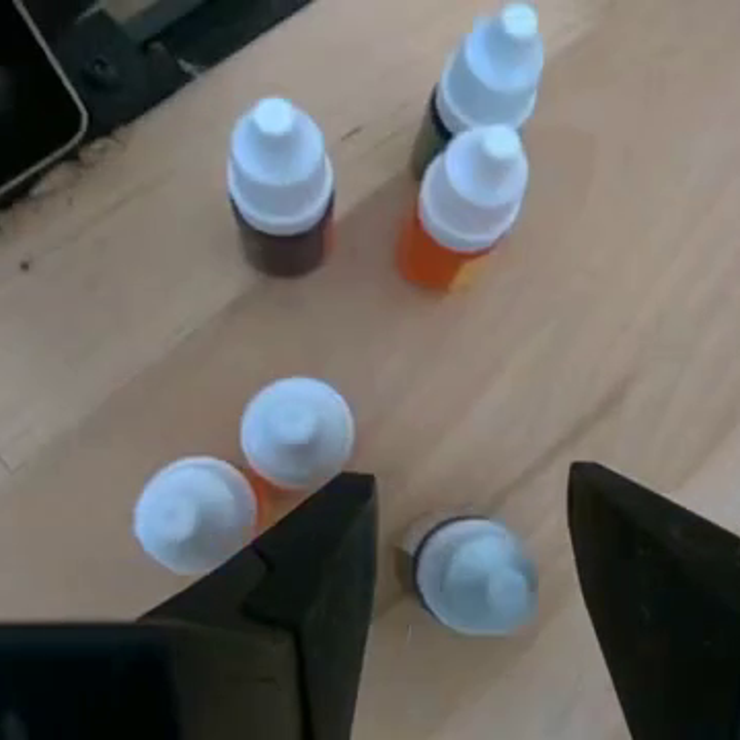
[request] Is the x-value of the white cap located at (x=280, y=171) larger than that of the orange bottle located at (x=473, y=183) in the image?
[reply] no
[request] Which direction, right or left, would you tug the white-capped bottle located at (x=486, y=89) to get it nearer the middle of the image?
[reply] left
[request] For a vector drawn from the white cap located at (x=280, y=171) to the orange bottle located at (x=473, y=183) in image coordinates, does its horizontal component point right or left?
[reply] right
